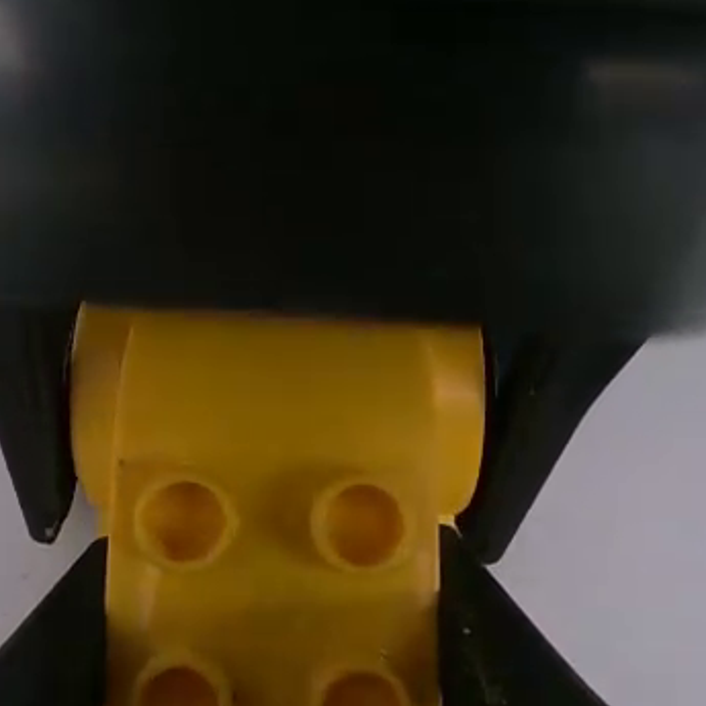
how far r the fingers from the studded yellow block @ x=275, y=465 about 2.4cm
